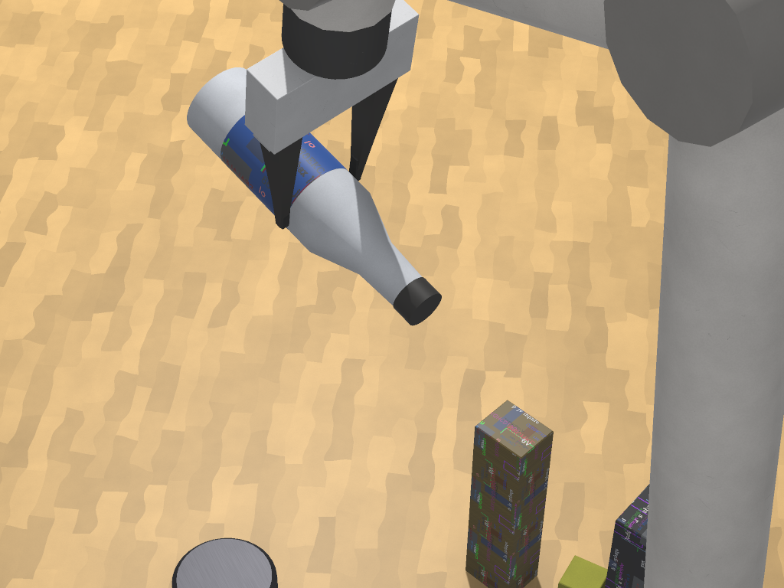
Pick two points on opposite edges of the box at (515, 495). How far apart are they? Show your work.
Actual size ≈ 5.9 cm
Edge pixels: (470, 491), (545, 498)
Size in the image = √((545 − 470)² + (498 − 491)²) = 75 px
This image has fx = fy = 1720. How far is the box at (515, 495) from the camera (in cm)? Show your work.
Distance from the camera = focal length × actual size / size in the image = 1720 × 5.9 / 75 = 135.3 cm
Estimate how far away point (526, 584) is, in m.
1.42
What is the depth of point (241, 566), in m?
1.39
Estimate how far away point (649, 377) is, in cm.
159.5
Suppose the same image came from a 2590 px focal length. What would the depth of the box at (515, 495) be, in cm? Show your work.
Distance from the camera = focal length × actual size / size in the image = 2590 × 5.9 / 75 = 203.7 cm
